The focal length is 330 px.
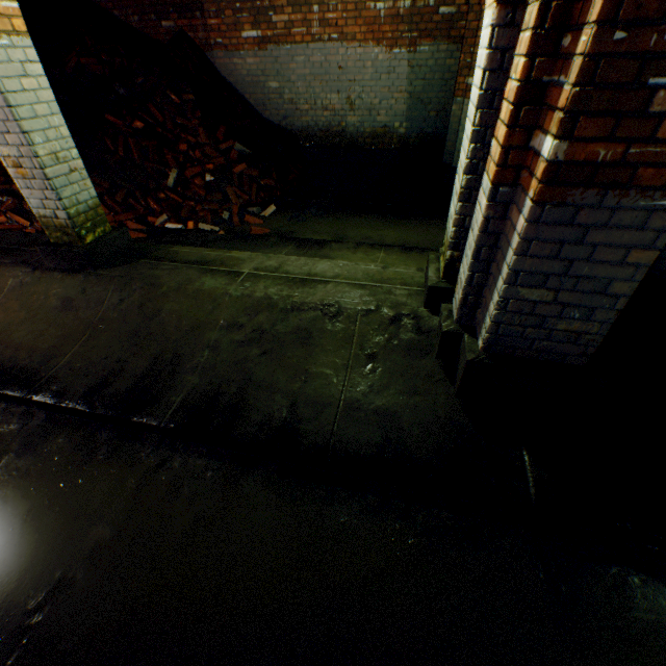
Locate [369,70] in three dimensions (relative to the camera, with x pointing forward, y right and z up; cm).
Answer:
(597, 66, 471)

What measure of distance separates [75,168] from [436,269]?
3.62 m

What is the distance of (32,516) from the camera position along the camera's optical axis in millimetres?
2086

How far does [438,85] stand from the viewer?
589 cm

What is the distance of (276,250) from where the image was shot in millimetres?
4488

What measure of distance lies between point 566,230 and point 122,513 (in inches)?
120

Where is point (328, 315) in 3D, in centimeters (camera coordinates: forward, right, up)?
(293, -4, 15)

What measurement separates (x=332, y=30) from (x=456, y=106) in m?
2.50

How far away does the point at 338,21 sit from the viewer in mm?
5633

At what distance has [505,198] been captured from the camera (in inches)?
76.0

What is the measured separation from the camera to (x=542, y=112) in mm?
1655

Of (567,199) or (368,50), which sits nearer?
(567,199)

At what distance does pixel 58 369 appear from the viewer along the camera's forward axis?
288 centimetres

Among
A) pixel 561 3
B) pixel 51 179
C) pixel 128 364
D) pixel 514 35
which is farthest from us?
pixel 51 179

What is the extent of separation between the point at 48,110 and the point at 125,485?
3.29m

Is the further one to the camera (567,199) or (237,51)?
(237,51)

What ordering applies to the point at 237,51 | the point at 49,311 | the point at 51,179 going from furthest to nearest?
the point at 237,51
the point at 49,311
the point at 51,179

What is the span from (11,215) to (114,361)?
3.82 meters

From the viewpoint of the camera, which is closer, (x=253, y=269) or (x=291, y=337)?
(x=291, y=337)

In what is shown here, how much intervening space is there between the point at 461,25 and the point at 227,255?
214 inches

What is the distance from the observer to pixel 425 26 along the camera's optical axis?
544 cm

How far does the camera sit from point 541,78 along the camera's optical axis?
158 centimetres

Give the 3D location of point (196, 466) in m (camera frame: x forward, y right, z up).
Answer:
(2.32, -0.95, -0.93)
